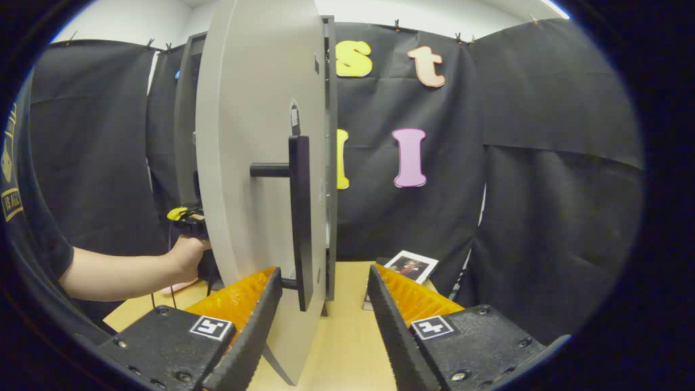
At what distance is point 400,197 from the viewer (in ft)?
3.377

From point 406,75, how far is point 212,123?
1.119m

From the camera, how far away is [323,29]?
1.208 ft

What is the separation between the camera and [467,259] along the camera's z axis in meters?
1.118

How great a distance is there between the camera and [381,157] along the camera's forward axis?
39.14 inches

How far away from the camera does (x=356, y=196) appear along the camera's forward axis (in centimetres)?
101.4

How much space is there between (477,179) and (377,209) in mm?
567

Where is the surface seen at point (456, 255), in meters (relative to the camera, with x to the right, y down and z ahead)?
(0.634, 0.393, 1.105)

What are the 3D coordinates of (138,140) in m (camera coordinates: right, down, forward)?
(-1.155, -0.338, 0.755)

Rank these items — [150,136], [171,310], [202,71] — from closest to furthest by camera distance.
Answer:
[171,310] → [202,71] → [150,136]

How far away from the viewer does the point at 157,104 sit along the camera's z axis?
0.782 m

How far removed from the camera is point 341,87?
92.6cm

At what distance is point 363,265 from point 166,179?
3.870ft

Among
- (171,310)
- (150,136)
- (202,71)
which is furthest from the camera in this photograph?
(150,136)

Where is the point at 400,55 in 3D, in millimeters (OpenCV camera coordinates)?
(314, -834, 910)

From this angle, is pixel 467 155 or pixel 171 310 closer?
pixel 171 310

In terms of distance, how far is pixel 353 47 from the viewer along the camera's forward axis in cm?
88.6

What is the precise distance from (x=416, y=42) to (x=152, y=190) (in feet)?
5.994

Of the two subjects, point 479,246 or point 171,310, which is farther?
point 479,246

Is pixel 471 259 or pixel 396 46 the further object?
pixel 471 259

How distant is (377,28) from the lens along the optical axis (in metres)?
0.869

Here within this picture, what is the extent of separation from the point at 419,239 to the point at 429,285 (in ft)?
1.202

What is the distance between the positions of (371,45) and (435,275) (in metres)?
1.488
